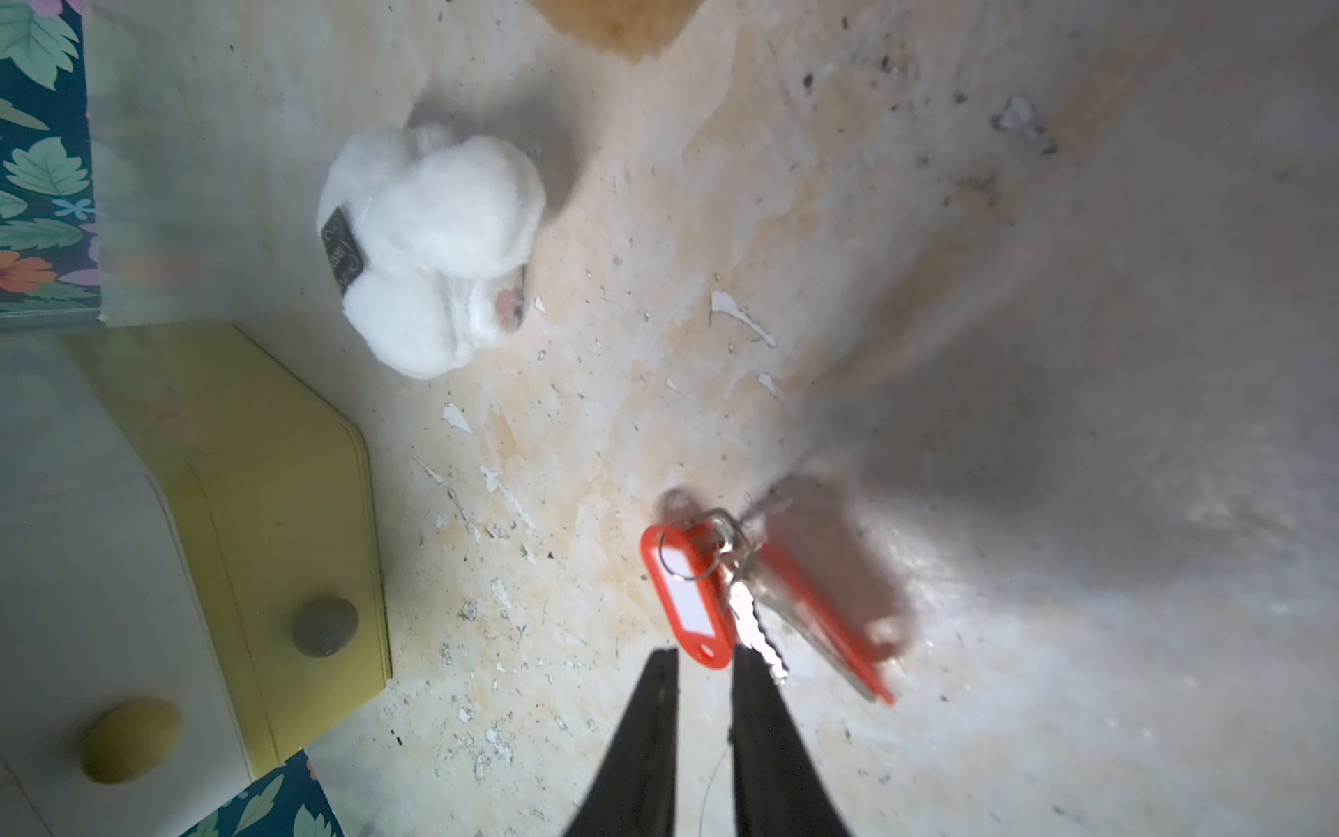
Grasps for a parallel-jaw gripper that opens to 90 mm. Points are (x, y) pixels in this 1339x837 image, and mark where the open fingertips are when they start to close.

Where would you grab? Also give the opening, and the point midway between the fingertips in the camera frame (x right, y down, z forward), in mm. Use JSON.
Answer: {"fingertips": [[399, 114], [536, 342]], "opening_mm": 86, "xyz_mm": [-71, -54, 148]}

